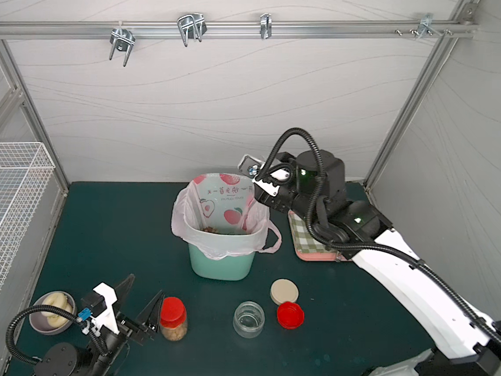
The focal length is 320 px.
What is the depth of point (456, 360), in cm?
42.7
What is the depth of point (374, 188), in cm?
127.1
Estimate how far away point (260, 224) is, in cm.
79.0
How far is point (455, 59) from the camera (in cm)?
87.3
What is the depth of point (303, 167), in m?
0.485
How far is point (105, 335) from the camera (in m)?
0.574
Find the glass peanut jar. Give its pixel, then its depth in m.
(249, 317), 0.904 m
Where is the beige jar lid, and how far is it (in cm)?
(283, 290), 94.2 cm
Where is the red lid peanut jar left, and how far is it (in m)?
(172, 318), 0.770 m
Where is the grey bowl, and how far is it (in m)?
(40, 323), 0.854 m
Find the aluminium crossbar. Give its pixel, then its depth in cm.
(393, 29), 81.3 cm
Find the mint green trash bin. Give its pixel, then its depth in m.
(238, 266), 0.933 m
